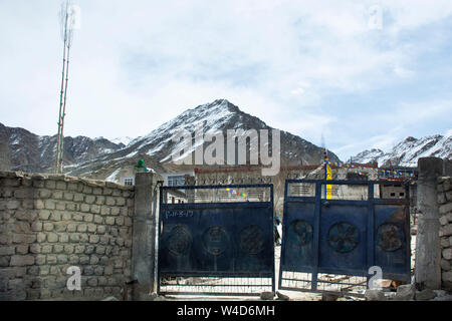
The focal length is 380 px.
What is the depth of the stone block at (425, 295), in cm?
553.9
